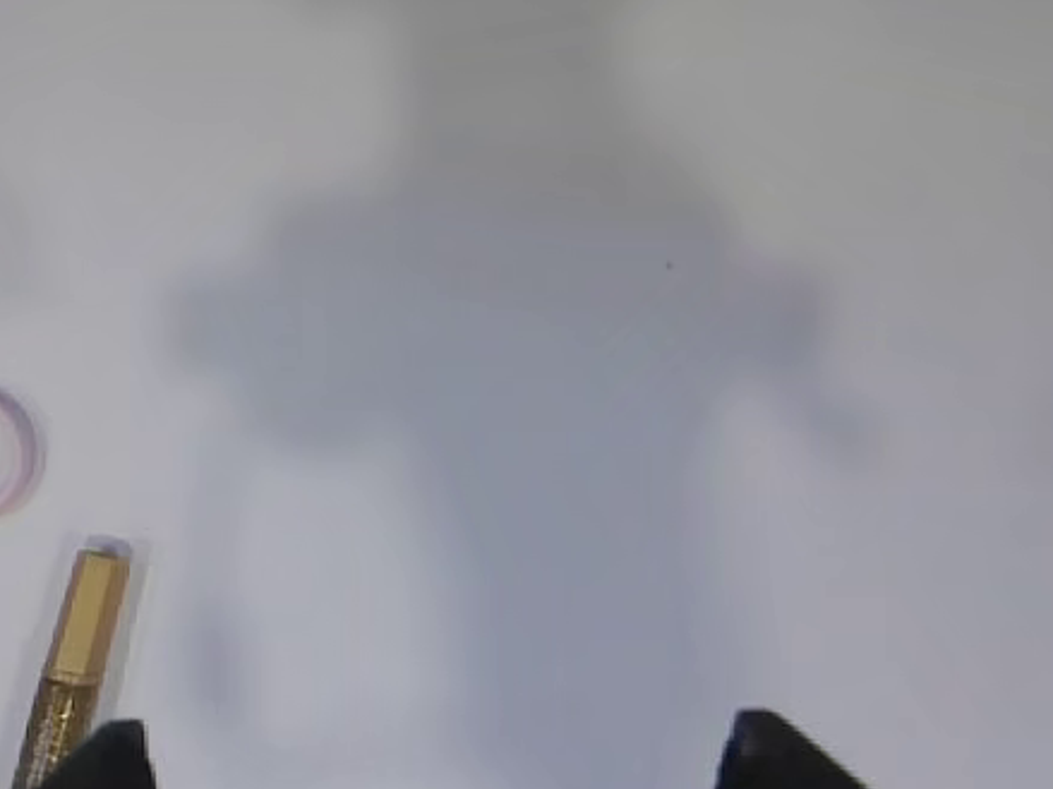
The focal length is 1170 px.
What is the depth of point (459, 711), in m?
0.305
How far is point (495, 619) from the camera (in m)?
0.306
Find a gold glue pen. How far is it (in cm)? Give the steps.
Location: (73, 667)
Edge pixels: (44, 666), (104, 683)
Span in pixels = sqrt((104 - 44)^2 + (683 - 666)^2) = 62 px
Real span ≈ 1.5 cm
Distance = focal length * real span / span in pixels = 1170 * 1.5 / 62 = 28.3 cm
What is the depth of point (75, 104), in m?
0.306
